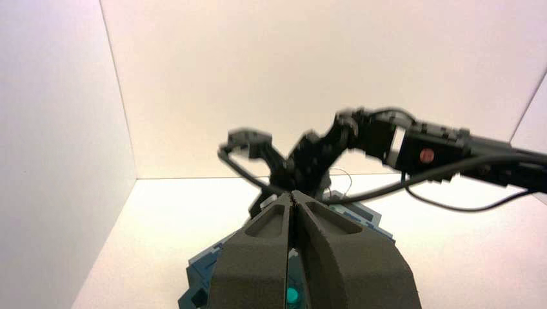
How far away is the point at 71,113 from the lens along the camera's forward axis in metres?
0.485

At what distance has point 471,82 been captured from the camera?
0.752 m

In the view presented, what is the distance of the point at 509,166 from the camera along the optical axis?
9.34 inches

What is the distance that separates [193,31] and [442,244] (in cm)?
73.5

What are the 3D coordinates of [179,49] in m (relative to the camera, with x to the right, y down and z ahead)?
(-0.215, -0.245, 0.644)

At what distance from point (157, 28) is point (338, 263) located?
68.5 cm

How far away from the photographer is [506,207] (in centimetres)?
74.1

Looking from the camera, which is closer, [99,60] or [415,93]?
[99,60]

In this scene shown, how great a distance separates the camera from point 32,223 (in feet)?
1.283

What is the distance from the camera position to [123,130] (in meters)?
0.704

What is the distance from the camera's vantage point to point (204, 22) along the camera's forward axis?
619 mm

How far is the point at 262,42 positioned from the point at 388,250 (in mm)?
646

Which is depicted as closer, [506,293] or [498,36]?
[506,293]

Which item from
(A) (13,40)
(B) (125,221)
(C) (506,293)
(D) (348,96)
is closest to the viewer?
(A) (13,40)

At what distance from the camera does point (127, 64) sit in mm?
649

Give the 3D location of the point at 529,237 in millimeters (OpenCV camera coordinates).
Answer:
(601, 192, 649)

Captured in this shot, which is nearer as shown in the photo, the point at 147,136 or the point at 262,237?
the point at 262,237

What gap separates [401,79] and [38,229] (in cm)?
81.2

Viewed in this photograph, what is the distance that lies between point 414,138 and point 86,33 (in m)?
0.604

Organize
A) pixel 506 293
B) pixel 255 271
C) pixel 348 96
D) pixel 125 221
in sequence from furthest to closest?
pixel 348 96
pixel 125 221
pixel 506 293
pixel 255 271

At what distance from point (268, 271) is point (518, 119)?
1.064m

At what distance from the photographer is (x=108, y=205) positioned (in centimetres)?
61.5

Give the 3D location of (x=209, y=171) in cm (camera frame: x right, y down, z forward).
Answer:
(-18.2, 4.7, 81.3)
